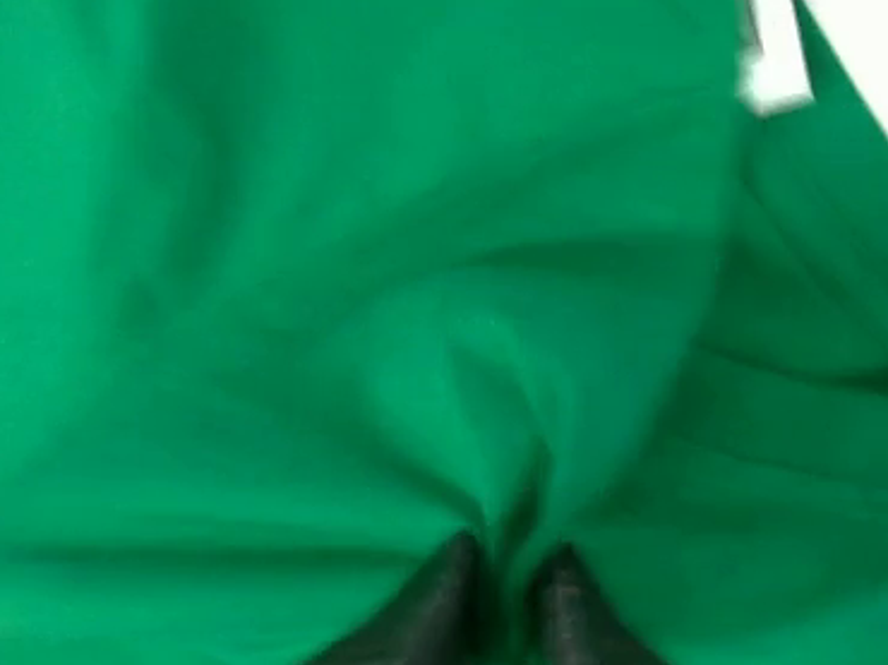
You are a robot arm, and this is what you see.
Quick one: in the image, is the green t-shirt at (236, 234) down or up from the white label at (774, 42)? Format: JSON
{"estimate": "down"}
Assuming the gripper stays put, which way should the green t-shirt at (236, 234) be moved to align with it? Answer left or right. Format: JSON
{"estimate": "right"}
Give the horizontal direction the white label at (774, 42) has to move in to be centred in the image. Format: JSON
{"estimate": "left"}
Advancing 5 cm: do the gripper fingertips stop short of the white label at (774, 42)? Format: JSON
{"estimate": true}
